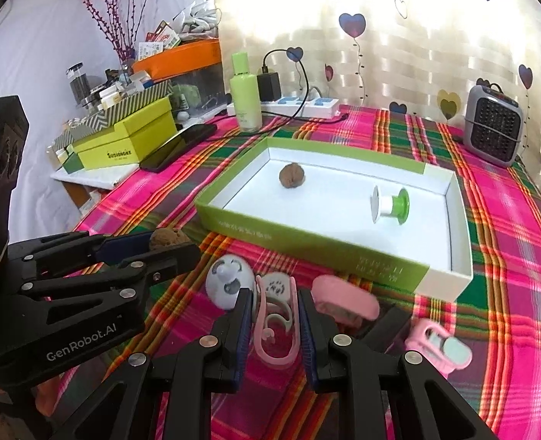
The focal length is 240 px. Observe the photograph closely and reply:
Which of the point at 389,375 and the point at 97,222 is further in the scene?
the point at 97,222

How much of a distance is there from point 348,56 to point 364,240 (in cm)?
48.1

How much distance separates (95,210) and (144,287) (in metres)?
0.332

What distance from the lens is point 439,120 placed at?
16.96 inches

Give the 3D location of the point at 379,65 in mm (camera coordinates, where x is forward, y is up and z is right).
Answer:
(415, 360, 247)

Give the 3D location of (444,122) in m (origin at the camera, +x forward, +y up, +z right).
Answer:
(0.423, 0.247, 0.420)

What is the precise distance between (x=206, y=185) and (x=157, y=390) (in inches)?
10.51

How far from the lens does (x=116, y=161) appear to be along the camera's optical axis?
437 millimetres

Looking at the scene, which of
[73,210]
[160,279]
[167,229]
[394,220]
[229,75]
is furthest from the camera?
[73,210]

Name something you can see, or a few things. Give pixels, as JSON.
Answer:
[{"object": "pink clip", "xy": [276, 334]}]

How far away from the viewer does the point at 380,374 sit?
0.194ft

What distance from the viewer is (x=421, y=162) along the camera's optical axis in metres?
0.217

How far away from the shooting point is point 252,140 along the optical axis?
1.272 feet

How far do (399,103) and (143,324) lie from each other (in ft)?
1.976

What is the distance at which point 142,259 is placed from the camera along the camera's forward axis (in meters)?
0.111

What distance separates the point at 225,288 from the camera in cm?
16.2

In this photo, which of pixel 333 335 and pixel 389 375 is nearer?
pixel 389 375

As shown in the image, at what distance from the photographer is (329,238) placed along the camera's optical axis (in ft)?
0.520
